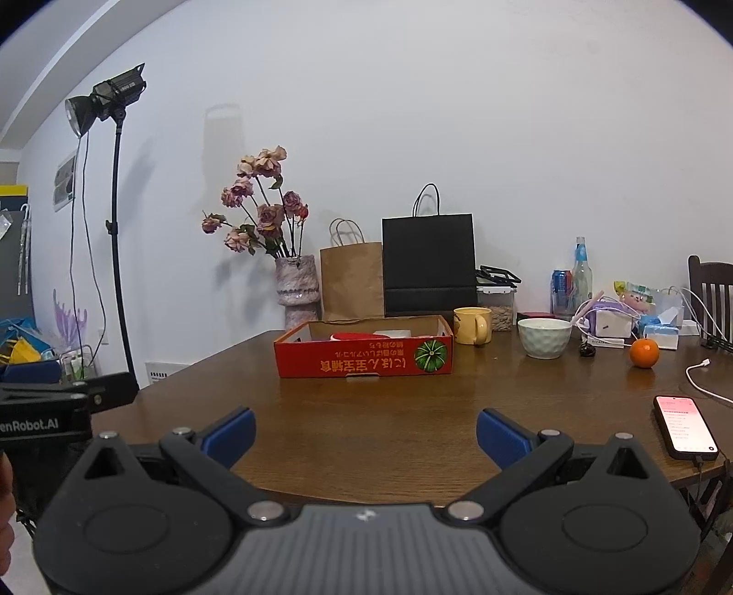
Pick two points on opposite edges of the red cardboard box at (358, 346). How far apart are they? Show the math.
Actual span ≈ 32.7 cm
Opposite edges: (273, 348), (454, 344)
Span in pixels = √((454 - 273)² + (348 - 344)²) = 181 px
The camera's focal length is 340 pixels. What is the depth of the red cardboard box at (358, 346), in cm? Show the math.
Depth = focal length × actual span / span in pixels = 340 × 32.7 / 181 = 61.4 cm
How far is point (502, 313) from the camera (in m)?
0.89
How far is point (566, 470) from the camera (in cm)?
7.6
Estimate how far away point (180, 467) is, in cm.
6.7
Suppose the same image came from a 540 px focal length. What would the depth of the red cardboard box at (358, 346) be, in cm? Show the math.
Depth = focal length × actual span / span in pixels = 540 × 32.7 / 181 = 97.6 cm
